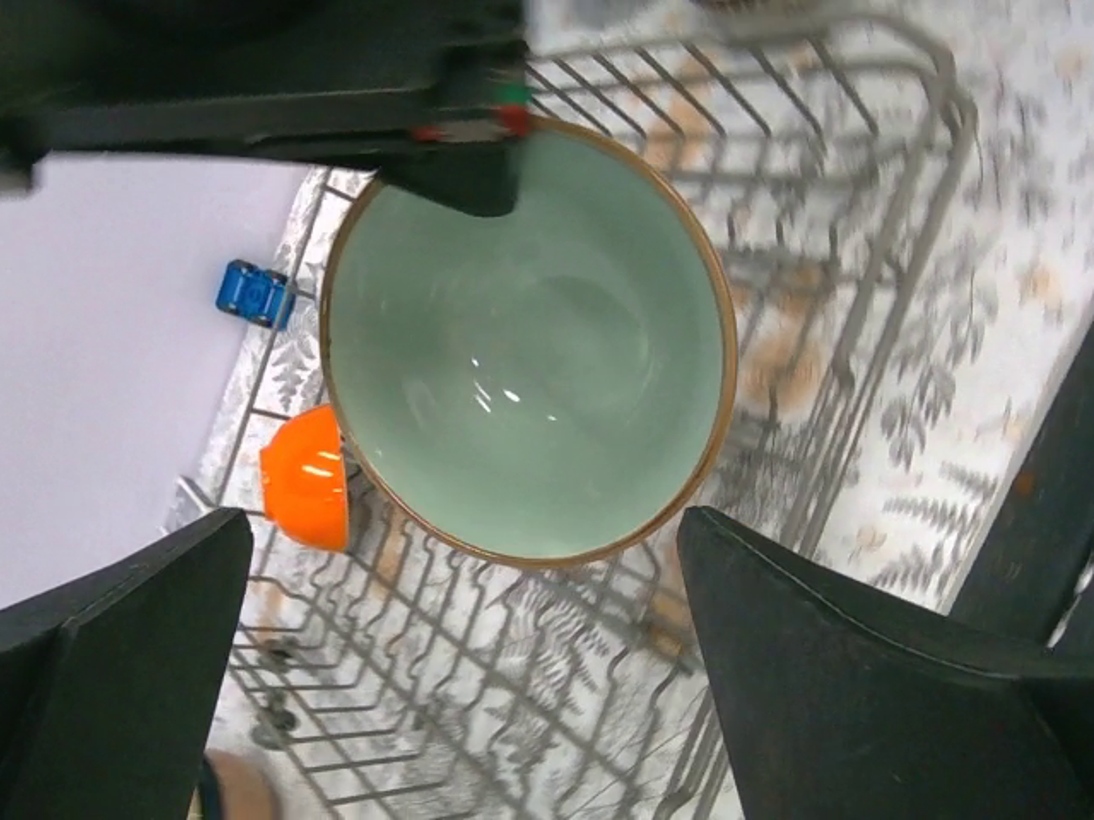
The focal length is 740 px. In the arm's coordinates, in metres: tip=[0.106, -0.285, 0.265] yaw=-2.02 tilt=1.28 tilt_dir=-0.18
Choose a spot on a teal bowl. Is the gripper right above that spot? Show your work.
Teal bowl: at (529, 345)
Spot straight below the gripper: (625, 540)
Offset right in the image ~ -0.031 m
Offset up in the image ~ 0.065 m
Image right, in the arm's axes = (cos(yaw), sin(yaw)) = (cos(-2.02), sin(-2.02)) = (-0.434, -0.901)
Image up, in the arm's axes = (-sin(yaw), cos(yaw)) = (0.901, -0.434)
Move = offset right * image right + offset up * image up = -0.031 * (-0.434, -0.901) + 0.065 * (0.901, -0.434) = (0.072, 0.000) m
New position = tip + move = (0.106, -0.285) + (0.072, 0.000) = (0.178, -0.285) m
Distance to move = sqrt(0.072**2 + 0.000**2) = 0.072 m
Lined up (within 0.02 m)? 0.072 >= 0.02, so no
